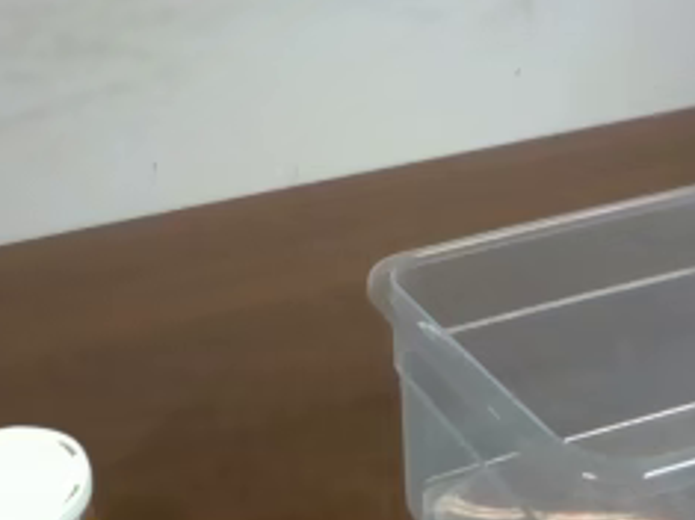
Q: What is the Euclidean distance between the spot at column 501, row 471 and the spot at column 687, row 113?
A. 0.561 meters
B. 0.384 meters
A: A
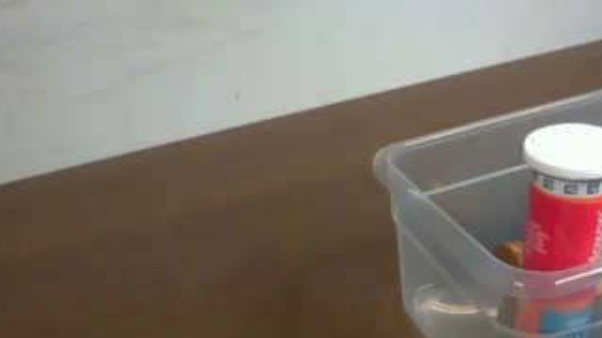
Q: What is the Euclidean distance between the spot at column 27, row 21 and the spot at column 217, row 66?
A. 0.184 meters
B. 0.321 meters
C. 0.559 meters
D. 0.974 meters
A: A
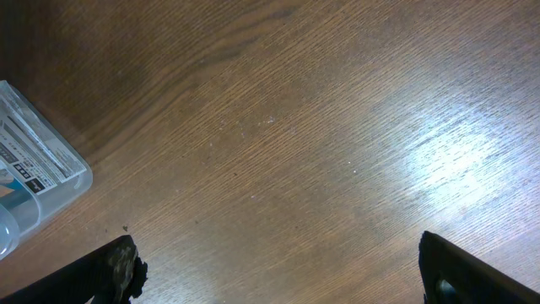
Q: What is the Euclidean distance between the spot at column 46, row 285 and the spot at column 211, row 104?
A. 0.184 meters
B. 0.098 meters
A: A
